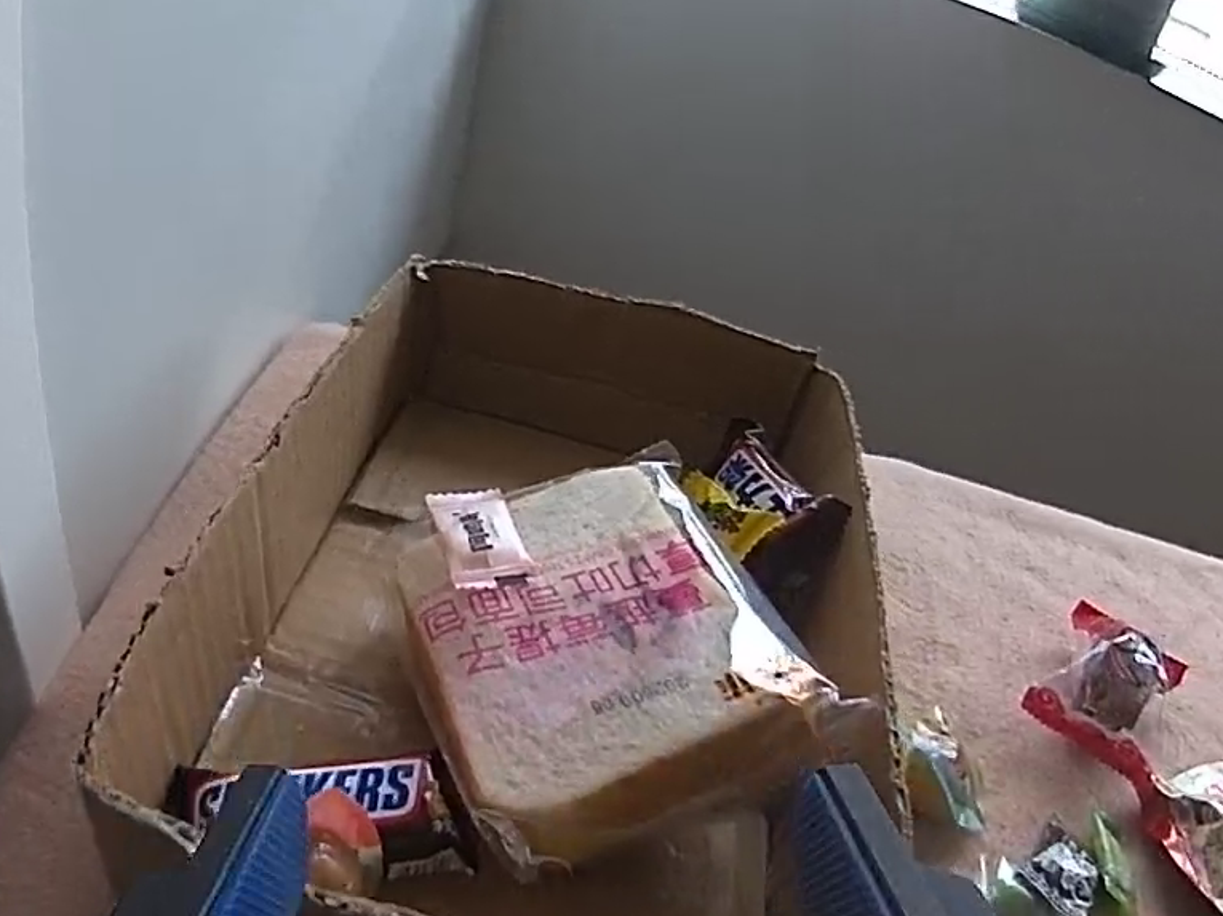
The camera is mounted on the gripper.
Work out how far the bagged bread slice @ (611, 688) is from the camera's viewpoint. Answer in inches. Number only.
8.6
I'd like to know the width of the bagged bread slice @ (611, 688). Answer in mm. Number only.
85
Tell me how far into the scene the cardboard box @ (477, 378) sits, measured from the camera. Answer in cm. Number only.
37.8
